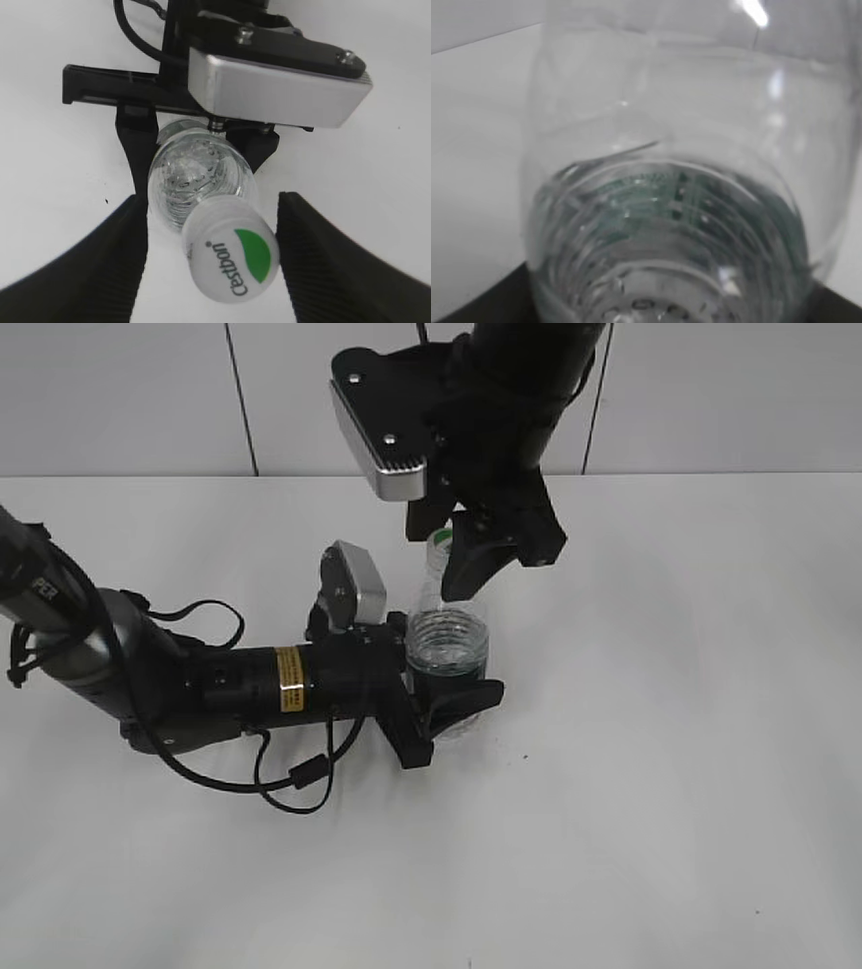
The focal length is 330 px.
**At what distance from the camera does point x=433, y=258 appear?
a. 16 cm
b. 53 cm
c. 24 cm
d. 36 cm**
a. 16 cm

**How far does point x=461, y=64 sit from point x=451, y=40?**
3 cm.

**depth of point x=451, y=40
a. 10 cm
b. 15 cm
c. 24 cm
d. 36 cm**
d. 36 cm

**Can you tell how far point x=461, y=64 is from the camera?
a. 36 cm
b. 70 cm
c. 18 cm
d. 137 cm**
a. 36 cm

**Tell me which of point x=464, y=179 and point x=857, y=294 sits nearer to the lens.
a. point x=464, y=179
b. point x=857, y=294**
b. point x=857, y=294

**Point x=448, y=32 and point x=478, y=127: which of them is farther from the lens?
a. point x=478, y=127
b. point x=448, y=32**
b. point x=448, y=32

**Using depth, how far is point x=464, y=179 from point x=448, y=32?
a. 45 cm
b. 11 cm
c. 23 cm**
c. 23 cm

